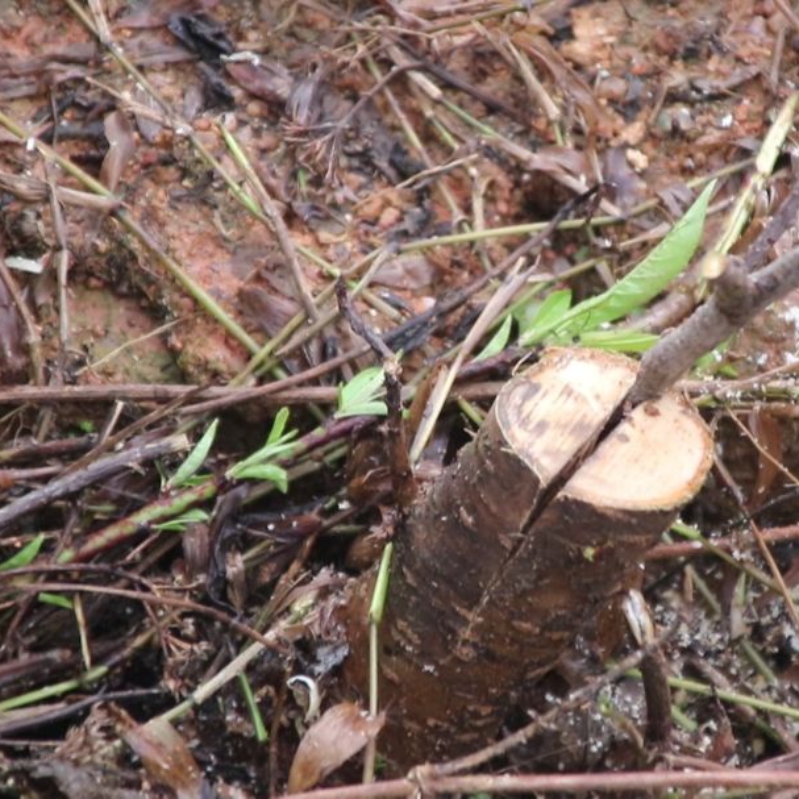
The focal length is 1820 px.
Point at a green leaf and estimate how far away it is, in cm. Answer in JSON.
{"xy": [636, 278], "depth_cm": 65.2}
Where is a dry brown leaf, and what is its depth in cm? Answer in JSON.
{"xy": [116, 148], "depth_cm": 73.5}
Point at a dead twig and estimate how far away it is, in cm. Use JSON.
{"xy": [772, 286], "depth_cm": 47.6}
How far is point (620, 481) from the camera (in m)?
0.546
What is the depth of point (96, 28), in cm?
76.8
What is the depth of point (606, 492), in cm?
54.3
